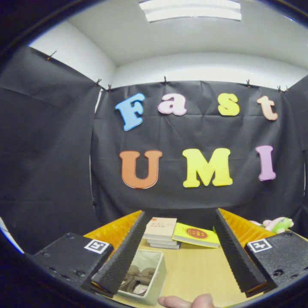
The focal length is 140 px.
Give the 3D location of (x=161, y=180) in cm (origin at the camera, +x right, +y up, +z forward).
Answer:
(5.1, -22.9, 101.6)

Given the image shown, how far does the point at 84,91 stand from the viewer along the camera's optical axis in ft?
3.752

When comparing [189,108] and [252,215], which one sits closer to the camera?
[252,215]

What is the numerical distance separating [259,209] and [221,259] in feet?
2.187

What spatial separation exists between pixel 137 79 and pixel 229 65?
3.970 feet

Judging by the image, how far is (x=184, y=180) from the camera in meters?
0.979

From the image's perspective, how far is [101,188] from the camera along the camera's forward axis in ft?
3.696

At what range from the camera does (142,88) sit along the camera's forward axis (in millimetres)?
1282

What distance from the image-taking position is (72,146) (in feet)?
3.333

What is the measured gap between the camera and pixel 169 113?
1.142 m

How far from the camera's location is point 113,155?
46.45 inches

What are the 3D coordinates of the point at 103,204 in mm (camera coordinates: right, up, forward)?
(-452, -478, 1092)

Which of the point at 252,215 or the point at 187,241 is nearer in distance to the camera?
the point at 187,241

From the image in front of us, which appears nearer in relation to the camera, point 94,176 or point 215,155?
point 215,155

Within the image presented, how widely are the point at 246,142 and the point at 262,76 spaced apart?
113.6cm

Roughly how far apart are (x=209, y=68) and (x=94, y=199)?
2.015 meters

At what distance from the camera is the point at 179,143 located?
1.064 metres
